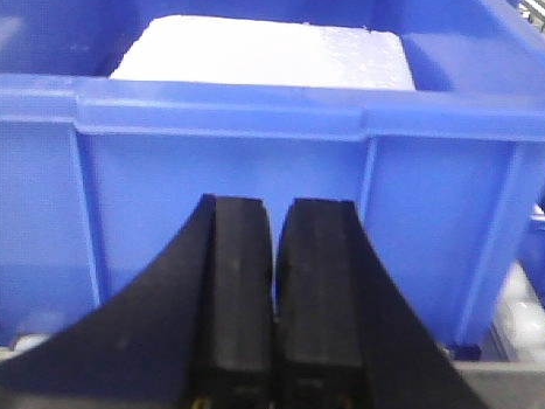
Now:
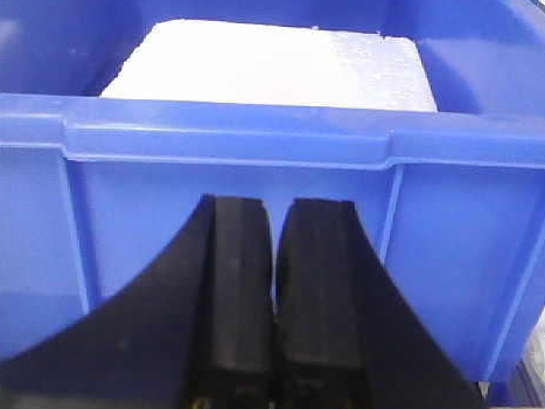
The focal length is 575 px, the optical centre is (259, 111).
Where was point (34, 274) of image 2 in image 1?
[46, 242]
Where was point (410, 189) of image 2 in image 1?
[385, 160]
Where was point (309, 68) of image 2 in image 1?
[299, 60]
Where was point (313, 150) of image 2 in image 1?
[297, 123]
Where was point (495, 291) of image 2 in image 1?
[465, 256]
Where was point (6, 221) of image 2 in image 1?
[22, 193]
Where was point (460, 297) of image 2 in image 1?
[433, 262]
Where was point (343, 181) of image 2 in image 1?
[325, 154]
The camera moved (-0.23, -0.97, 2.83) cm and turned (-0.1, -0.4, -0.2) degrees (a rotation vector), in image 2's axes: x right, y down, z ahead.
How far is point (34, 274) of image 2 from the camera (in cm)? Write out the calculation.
Same point in image 1: (46, 242)
Lens distortion: small
Without the rotation = (46, 242) rotated by (0.1, 0.4, 0.2) degrees = (50, 240)
Shift in y = 240 - 274 = -34 px
Pixels from centre = 240 - 111 = 129 px
Depth = (focal length × move down - pixels from centre × move ahead) / shift = (575 × (-0.97) - 129 × 2.83) / (-34) = (-557.75 - 365.07) / (-34) = -922.82 / (-34) = 27.1 cm
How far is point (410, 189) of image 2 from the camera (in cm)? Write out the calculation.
Same point in image 1: (385, 160)
Lens distortion: small
Without the rotation = (385, 160) rotated by (0.1, 0.4, 0.2) degrees = (389, 160)
Shift in y = 160 - 189 = -29 px
Pixels from centre = 160 - 111 = 49 px
Depth = (focal length × move down - pixels from centre × move ahead) / shift = (575 × (-0.97) - 49 × 2.83) / (-29) = (-557.75 - 138.67) / (-29) = -696.42 / (-29) = 24.0 cm
